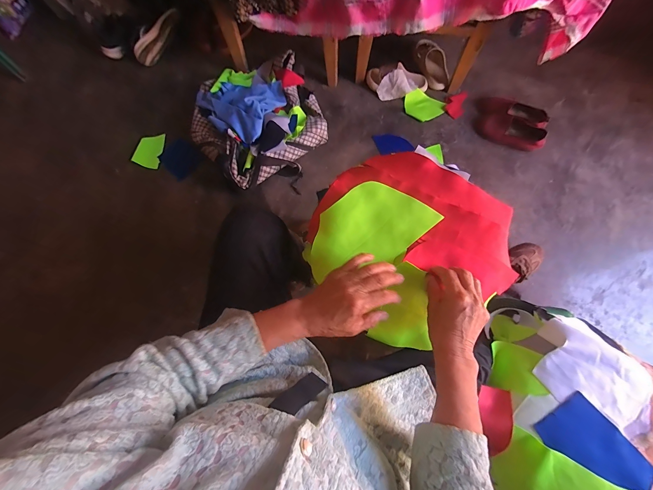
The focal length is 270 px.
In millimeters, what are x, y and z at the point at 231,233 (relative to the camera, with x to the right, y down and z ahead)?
(-158, -19, 458)

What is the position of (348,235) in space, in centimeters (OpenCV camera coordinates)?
(3.6, -1.6, 45.8)

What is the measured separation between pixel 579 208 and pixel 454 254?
83.3 cm

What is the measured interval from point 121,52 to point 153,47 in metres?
0.136

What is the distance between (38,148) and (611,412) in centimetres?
195.8

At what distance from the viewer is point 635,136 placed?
1.022 meters

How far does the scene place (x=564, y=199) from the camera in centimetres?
94.7

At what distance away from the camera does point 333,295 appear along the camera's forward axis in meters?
0.364

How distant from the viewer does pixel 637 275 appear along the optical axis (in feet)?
2.982

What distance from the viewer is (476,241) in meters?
0.449

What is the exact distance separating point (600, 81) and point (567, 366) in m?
1.175

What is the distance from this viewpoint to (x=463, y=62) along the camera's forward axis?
3.026 feet

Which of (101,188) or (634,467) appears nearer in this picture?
(634,467)

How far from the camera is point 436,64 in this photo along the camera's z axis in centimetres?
102.8

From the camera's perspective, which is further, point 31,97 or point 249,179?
point 31,97

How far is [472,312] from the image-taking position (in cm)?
36.0

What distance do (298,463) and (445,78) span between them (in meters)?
1.229

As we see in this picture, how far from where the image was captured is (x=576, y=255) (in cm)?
91.7

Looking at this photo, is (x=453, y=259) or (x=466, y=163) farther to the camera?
(x=466, y=163)

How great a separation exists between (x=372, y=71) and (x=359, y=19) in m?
0.334

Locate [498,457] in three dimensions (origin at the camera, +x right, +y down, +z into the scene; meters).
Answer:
(0.313, 0.387, 0.501)

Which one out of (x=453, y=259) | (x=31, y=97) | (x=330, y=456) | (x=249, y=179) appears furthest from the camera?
(x=31, y=97)

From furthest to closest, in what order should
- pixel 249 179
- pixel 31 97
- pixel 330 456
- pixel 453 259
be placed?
pixel 31 97 → pixel 249 179 → pixel 453 259 → pixel 330 456
